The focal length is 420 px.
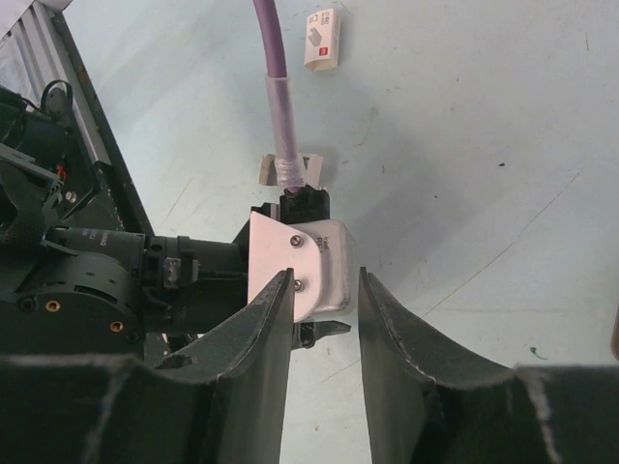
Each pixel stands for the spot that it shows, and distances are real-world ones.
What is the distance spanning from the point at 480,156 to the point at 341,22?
202 millimetres

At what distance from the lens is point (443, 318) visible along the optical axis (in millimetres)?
318

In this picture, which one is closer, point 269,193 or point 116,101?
point 269,193

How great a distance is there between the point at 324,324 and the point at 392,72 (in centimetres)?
24.0

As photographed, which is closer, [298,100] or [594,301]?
[594,301]

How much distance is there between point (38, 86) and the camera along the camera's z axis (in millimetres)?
638

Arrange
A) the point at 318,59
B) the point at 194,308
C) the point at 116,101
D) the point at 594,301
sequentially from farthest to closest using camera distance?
the point at 116,101 → the point at 318,59 → the point at 594,301 → the point at 194,308

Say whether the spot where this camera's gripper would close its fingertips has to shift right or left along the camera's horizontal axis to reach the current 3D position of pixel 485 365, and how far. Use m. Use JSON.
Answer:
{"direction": "right", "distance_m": 0.024}

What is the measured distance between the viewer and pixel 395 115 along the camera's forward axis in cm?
37.1

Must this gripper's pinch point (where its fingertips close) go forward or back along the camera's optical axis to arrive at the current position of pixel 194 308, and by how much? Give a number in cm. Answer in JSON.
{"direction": "forward", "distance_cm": 8.3}

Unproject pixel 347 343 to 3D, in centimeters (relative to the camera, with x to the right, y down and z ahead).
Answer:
(3.2, 9.4, 34.9)

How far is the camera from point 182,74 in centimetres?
50.6

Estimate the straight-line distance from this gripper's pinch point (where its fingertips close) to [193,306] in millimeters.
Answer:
110

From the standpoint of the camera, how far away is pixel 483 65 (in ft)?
1.124

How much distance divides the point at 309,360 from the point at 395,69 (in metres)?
0.273

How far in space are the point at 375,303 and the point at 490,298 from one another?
233 mm

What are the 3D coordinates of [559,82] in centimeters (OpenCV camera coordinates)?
(19.4, -11.6, 31.3)

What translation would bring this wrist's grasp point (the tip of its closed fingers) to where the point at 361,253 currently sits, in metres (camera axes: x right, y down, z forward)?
(0.039, 0.002, 0.210)

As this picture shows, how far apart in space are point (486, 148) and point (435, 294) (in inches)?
4.89

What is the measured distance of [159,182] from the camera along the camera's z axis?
19.17 inches

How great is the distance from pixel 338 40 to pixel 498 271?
27.0 cm

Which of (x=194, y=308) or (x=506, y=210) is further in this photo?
(x=506, y=210)

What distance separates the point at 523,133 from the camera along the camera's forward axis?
0.318 m

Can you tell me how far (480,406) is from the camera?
3.9 cm

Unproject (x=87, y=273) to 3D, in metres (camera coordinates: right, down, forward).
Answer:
(-0.090, 0.017, 0.172)

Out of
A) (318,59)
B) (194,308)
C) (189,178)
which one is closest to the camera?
(194,308)

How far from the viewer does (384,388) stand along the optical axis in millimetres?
80
